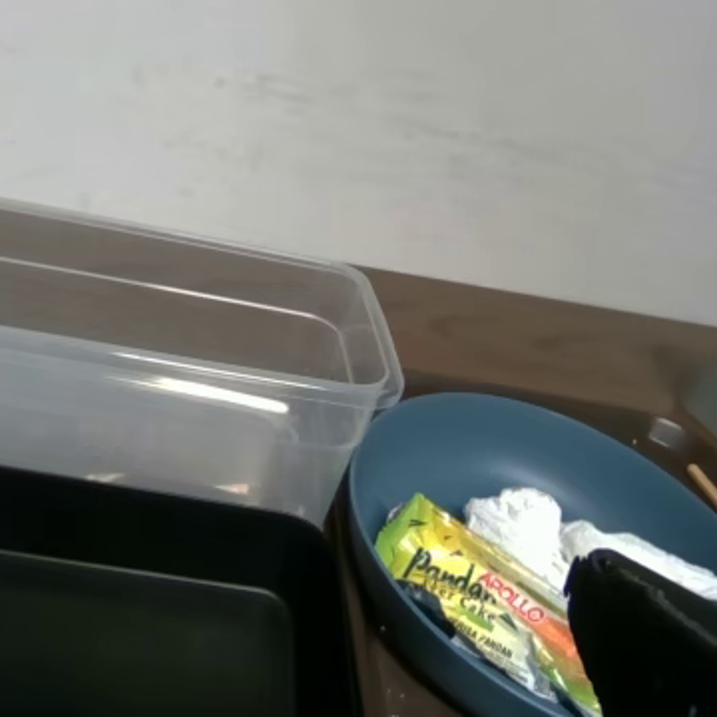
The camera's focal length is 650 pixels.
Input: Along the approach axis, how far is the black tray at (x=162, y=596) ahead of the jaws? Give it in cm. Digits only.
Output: 13.1
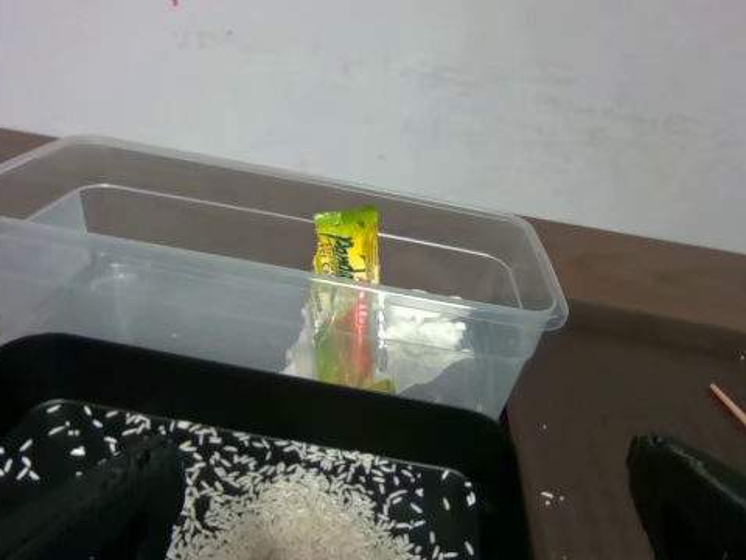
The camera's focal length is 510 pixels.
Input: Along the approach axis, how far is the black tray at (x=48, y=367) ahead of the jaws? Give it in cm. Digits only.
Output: 14.5
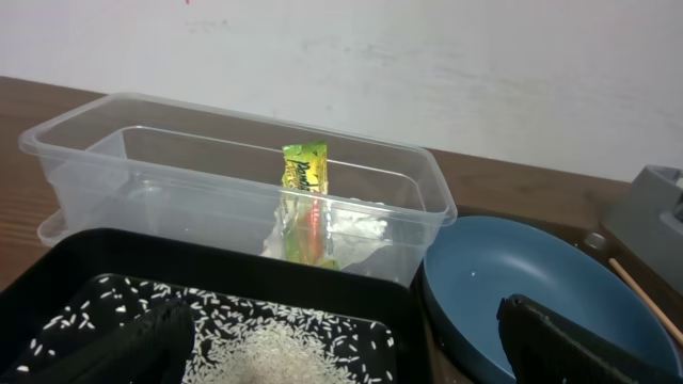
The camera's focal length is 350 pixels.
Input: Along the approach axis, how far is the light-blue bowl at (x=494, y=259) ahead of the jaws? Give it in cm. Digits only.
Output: 22.9
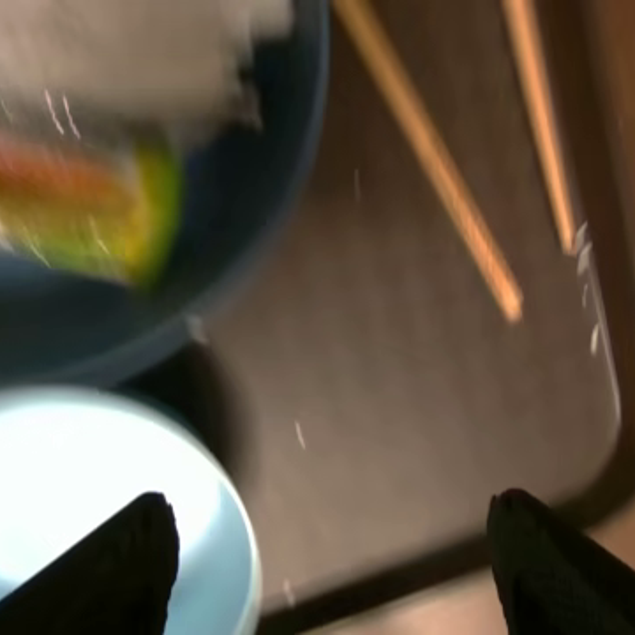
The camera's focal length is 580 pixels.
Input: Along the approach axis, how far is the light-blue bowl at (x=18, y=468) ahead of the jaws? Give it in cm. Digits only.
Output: 7.9
